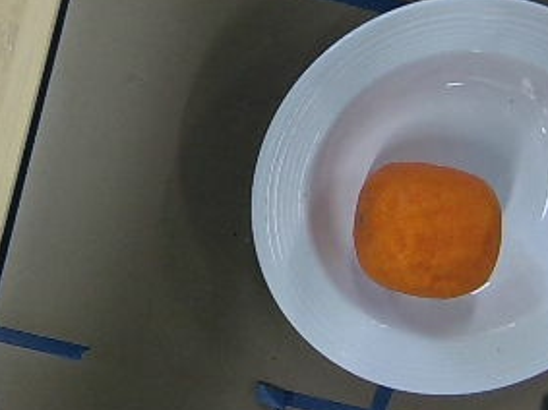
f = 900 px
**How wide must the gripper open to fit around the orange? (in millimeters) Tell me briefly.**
Just about 73 millimetres.

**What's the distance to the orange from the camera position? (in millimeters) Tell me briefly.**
Roughly 449 millimetres from the viewpoint.

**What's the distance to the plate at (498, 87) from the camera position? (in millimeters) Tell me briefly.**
Depth: 481 millimetres.

